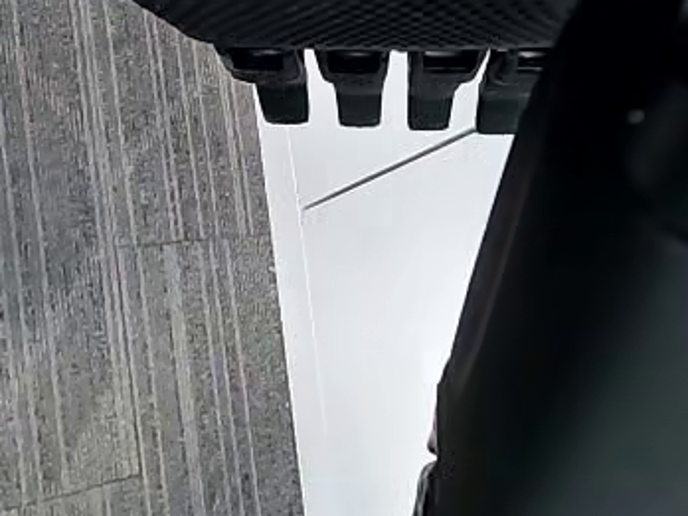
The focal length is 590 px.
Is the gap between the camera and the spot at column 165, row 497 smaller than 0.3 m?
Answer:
Nope
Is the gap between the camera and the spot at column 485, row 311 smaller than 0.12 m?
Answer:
Yep
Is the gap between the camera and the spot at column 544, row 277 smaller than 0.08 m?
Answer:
Yep
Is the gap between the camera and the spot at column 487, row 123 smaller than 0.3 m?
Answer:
Yep
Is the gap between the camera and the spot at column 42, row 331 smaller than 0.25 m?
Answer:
Nope
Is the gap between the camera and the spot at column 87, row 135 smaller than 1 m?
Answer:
Yep
